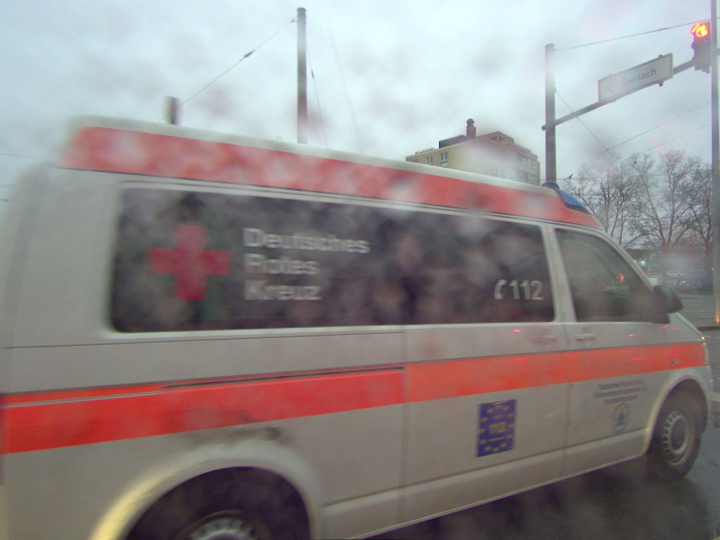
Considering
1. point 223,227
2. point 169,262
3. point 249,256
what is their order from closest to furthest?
1. point 169,262
2. point 249,256
3. point 223,227

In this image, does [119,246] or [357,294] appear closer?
[119,246]

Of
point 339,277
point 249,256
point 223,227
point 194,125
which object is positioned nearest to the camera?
point 249,256

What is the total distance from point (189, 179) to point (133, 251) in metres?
0.37

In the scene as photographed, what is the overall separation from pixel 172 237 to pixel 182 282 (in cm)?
17

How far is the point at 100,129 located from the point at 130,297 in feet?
2.08

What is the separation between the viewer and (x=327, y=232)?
1875 millimetres

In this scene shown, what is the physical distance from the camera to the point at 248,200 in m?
1.88

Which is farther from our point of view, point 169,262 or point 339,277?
point 339,277

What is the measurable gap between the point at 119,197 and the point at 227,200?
40cm

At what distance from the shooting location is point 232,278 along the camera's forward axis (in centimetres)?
174

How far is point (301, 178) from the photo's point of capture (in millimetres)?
2059

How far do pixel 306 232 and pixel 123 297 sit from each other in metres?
0.73

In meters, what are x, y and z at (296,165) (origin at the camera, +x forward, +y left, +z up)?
(2.06, 0.29, 0.47)

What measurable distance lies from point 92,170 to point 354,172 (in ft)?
3.74

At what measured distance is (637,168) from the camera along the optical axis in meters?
10.3

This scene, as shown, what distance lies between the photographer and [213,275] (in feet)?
5.41

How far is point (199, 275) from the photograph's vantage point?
164cm

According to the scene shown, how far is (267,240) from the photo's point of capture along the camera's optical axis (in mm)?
1733

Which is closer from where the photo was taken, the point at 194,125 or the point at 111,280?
the point at 111,280

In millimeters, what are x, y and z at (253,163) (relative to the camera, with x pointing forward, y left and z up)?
(1898, 458, 437)

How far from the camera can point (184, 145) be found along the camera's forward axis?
68.1 inches

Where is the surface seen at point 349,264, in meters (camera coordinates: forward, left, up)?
(2.12, 0.05, 0.03)
